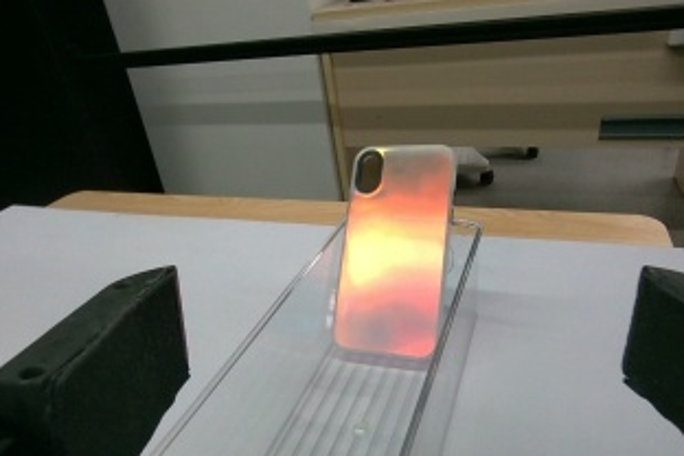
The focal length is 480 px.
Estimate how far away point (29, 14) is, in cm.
129.7
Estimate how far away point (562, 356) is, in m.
0.305
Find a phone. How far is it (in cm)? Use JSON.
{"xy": [391, 270], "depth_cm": 32.4}
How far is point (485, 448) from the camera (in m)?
0.256
